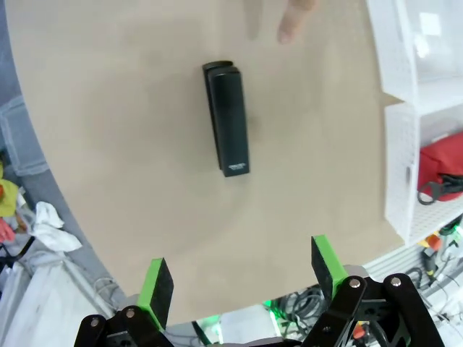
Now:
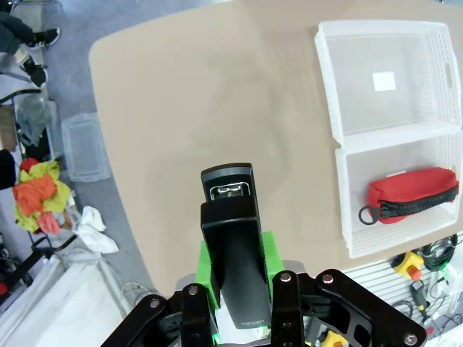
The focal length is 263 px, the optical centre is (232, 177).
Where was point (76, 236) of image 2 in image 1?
[34, 238]
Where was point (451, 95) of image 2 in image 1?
out of view
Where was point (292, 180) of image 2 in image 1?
[333, 153]
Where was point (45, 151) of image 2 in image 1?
out of view
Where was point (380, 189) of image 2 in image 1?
[438, 159]
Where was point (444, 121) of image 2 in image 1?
out of view
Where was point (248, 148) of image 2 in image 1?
[272, 109]
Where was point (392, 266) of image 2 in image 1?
hidden
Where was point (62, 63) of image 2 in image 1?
out of view
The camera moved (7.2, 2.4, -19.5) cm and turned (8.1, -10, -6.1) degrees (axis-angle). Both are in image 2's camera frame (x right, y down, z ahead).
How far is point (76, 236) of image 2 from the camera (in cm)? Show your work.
In image 1: (34, 238)
Lens distortion: too large to triangulate
Depth ≈ 157.2 cm
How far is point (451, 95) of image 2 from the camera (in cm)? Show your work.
In image 1: out of view, so can't triangulate
Depth ≈ 37.3 cm
